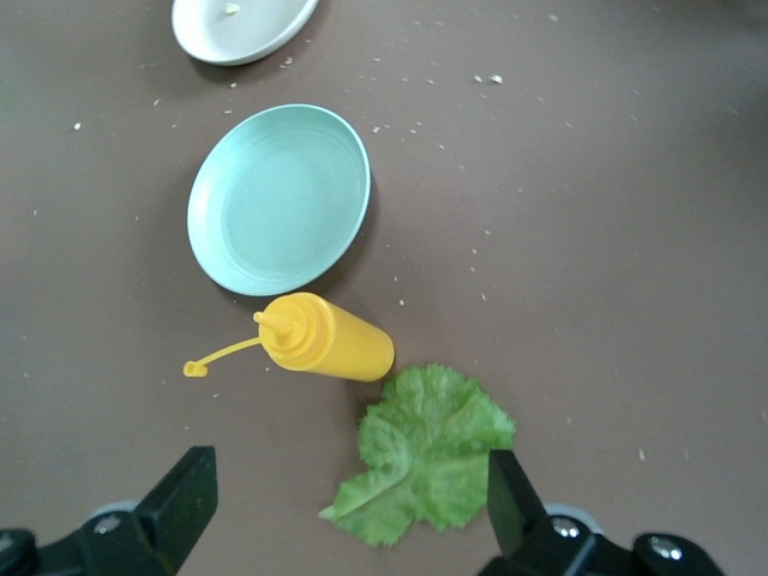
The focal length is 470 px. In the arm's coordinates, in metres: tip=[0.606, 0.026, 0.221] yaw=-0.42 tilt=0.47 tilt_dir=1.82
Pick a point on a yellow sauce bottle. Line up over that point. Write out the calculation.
Yellow sauce bottle: pixel (330, 339)
Going straight down, the gripper lands at: (455, 430)
Gap right in the image ≈ -0.050 m
Gap up in the image ≈ 0.058 m
Image right, in the arm's axes = (cos(yaw), sin(yaw)) = (cos(-0.42), sin(-0.42)) = (0.913, -0.408)
Image up, in the arm's axes = (-sin(yaw), cos(yaw)) = (0.408, 0.913)
Move = gap right × image right + gap up × image up = -0.050 × (0.913, -0.408) + 0.058 × (0.408, 0.913) = (-0.022, 0.073) m
Goal = tip + move = (0.606, 0.026) + (-0.022, 0.073) = (0.584, 0.099) m
Length of the move = √((-0.022)² + 0.073²) = 0.076 m
Lined up already (within 0.02 m)? 0.076 ≥ 0.02, so no
